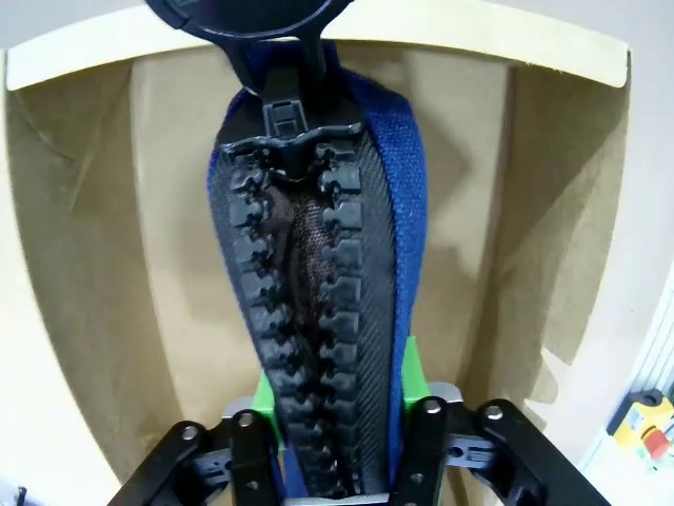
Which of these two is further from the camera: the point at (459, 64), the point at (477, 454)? The point at (459, 64).
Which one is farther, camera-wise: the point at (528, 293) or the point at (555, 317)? The point at (528, 293).
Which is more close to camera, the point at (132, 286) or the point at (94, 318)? The point at (94, 318).
